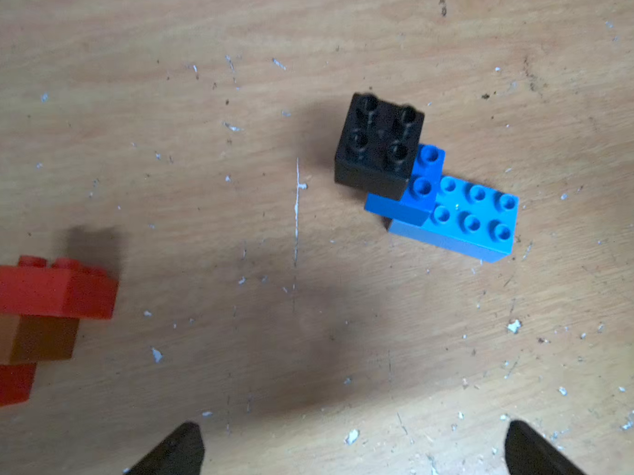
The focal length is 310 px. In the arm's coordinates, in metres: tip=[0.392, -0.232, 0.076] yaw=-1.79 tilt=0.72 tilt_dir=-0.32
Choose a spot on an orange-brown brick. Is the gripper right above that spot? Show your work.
Orange-brown brick: at (2, 336)
Going straight down, the gripper lands at: (335, 400)
Error right in the picture ≈ -0.139 m
Error up in the picture ≈ 0.030 m
Picture right, in the arm's axes = (cos(yaw), sin(yaw)) = (cos(-1.79), sin(-1.79)) = (-0.217, -0.976)
Picture up, in the arm's axes = (-sin(yaw), cos(yaw)) = (0.976, -0.217)
Move = error right * picture right + error up * picture up = -0.139 * (-0.217, -0.976) + 0.030 * (0.976, -0.217) = (0.059, 0.129) m
New position = tip + move = (0.392, -0.232) + (0.059, 0.129) = (0.451, -0.103) m
Length of the move = sqrt(0.059^2 + 0.129^2) = 0.142 m
Lined up (within 0.02 m)? 0.142 >= 0.02, so no
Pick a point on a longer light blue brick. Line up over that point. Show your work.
Longer light blue brick: at (473, 221)
Going straight down, the gripper lands at: (335, 400)
Error right in the picture ≈ 0.069 m
Error up in the picture ≈ 0.082 m
Picture right, in the arm's axes = (cos(yaw), sin(yaw)) = (cos(-1.79), sin(-1.79)) = (-0.217, -0.976)
Picture up, in the arm's axes = (-sin(yaw), cos(yaw)) = (0.976, -0.217)
Move = error right * picture right + error up * picture up = 0.069 * (-0.217, -0.976) + 0.082 * (0.976, -0.217) = (0.065, -0.085) m
New position = tip + move = (0.392, -0.232) + (0.065, -0.085) = (0.457, -0.317) m
Length of the move = sqrt(0.065^2 + (-0.085)^2) = 0.107 m
Already lined up (within 0.02 m)? 0.107 >= 0.02, so no
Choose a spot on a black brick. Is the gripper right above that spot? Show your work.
Black brick: at (381, 142)
Going straight down, the gripper lands at: (335, 400)
Error right in the picture ≈ 0.015 m
Error up in the picture ≈ 0.099 m
Picture right, in the arm's axes = (cos(yaw), sin(yaw)) = (cos(-1.79), sin(-1.79)) = (-0.217, -0.976)
Picture up, in the arm's axes = (-sin(yaw), cos(yaw)) = (0.976, -0.217)
Move = error right * picture right + error up * picture up = 0.015 * (-0.217, -0.976) + 0.099 * (0.976, -0.217) = (0.093, -0.036) m
New position = tip + move = (0.392, -0.232) + (0.093, -0.036) = (0.485, -0.268) m
Length of the move = sqrt(0.093^2 + (-0.036)^2) = 0.100 m
Lined up (within 0.02 m)? 0.100 >= 0.02, so no
